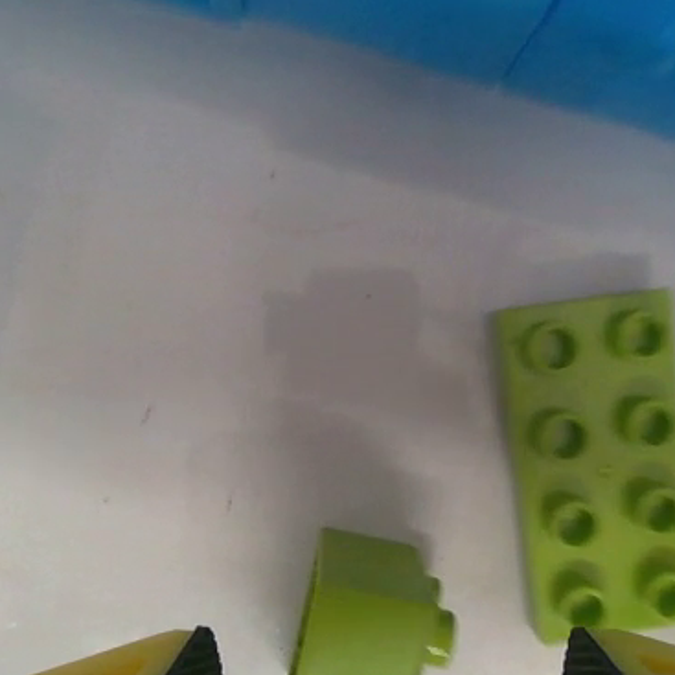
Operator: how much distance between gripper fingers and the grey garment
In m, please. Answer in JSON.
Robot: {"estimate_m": null}
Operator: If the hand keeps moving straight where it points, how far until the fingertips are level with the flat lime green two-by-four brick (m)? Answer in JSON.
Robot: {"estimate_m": 0.046}
